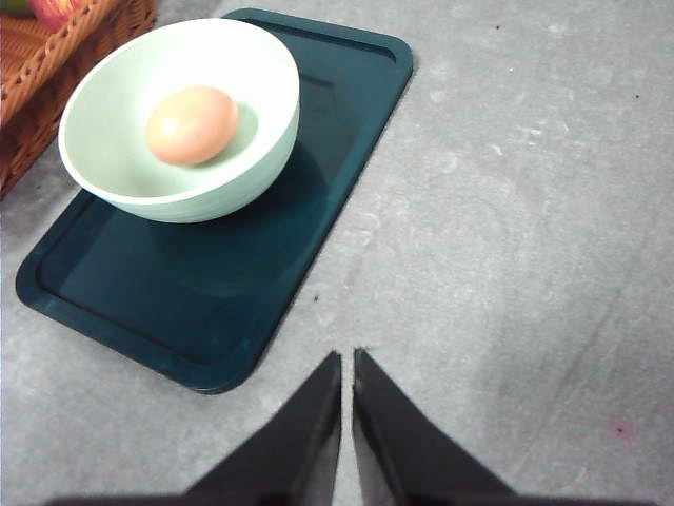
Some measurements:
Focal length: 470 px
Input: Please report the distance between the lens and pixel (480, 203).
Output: That's 0.280 m.
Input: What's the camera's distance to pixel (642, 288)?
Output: It's about 0.246 m away.
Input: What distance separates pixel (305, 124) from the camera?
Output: Depth: 0.320 m.
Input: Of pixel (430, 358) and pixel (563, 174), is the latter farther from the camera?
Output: yes
